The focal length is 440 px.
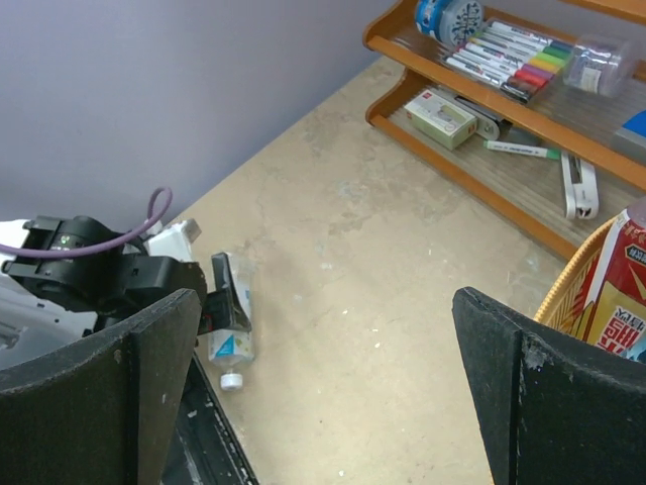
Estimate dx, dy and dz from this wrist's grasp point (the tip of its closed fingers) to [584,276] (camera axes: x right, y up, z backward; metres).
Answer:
(0.160, -0.003, -0.113)

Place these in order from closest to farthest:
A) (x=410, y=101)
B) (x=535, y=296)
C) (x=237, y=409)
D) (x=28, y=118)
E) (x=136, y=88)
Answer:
(x=535, y=296) → (x=237, y=409) → (x=28, y=118) → (x=136, y=88) → (x=410, y=101)

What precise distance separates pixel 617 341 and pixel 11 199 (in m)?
0.85

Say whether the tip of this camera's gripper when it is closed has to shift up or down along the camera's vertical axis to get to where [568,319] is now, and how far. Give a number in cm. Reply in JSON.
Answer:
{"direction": "down", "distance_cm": 3.0}

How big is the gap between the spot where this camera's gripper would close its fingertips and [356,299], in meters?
0.50

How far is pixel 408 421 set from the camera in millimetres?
530

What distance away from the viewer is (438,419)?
1.703ft

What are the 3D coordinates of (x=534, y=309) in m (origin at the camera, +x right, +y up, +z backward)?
(0.268, -0.085, -0.544)

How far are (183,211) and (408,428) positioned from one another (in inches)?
24.62

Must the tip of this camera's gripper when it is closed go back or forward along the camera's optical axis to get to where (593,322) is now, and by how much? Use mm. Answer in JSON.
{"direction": "forward", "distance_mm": 102}

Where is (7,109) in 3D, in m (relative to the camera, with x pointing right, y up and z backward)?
(-0.468, 0.197, -0.649)

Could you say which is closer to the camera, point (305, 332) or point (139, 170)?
point (305, 332)

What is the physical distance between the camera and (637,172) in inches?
16.49

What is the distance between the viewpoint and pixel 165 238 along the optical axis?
0.57m

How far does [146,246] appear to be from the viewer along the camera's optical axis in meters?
0.57

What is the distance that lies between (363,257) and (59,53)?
0.54m

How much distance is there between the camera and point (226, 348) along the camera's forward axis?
0.61m

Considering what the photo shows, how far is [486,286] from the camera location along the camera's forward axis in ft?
1.91

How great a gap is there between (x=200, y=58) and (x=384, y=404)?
2.077 feet

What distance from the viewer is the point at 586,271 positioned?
262mm

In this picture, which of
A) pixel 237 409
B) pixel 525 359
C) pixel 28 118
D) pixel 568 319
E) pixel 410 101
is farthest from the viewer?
pixel 410 101

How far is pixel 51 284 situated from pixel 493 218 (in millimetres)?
552

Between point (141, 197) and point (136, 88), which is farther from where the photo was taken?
point (141, 197)

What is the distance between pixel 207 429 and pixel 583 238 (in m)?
0.58

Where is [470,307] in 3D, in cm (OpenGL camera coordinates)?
(4.4, -2.0, -12.9)

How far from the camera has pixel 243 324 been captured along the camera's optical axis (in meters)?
0.60
